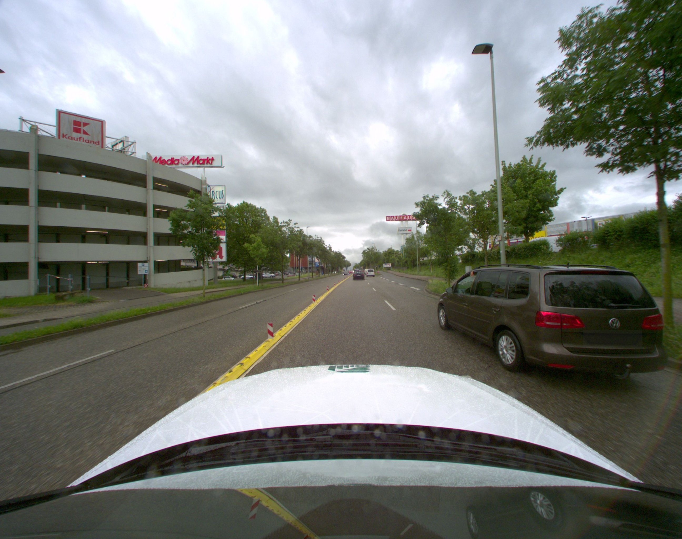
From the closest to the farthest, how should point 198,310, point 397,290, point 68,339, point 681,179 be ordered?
point 681,179 < point 68,339 < point 198,310 < point 397,290

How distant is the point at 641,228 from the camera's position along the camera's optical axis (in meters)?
13.4

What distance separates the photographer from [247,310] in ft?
35.6

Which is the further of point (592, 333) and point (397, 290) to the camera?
point (397, 290)

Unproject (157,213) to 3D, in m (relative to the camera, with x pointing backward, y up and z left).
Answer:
(-31.08, 6.59, 22.98)

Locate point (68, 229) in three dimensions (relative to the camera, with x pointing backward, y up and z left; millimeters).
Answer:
(-22577, 3359, 24504)

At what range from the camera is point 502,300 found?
4.09 metres

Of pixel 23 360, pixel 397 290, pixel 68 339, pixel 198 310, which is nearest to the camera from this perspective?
pixel 23 360

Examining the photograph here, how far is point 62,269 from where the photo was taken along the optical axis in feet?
88.3

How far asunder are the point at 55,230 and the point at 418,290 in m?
31.9

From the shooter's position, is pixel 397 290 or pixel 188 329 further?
pixel 397 290

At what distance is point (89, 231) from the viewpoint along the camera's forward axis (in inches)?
936

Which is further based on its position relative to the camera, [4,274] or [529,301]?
[4,274]

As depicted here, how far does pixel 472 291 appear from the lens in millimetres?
5367

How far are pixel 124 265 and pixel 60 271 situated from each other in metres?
4.61

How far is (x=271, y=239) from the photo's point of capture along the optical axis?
3264cm

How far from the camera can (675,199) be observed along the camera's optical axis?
1182 cm

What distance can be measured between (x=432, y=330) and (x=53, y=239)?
34.6 metres

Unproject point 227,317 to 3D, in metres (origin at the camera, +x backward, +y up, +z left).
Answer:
(-9.10, -1.74, 4.20)

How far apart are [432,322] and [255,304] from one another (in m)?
8.72

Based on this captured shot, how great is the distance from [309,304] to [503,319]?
340 inches

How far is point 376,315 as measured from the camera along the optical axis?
27.7 ft

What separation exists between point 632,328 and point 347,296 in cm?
1268
